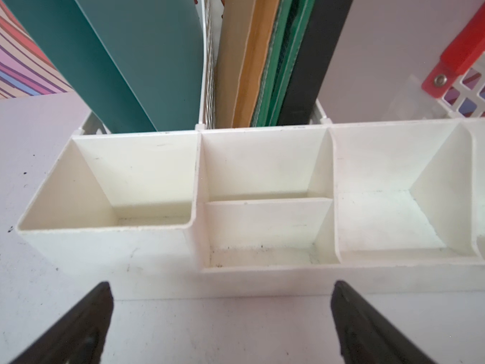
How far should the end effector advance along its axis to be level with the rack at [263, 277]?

That'd be 1.5 inches.

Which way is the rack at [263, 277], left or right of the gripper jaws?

right

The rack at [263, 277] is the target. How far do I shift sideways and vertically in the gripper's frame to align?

It's 0.9 inches to the right and 1.6 inches down in the gripper's frame.

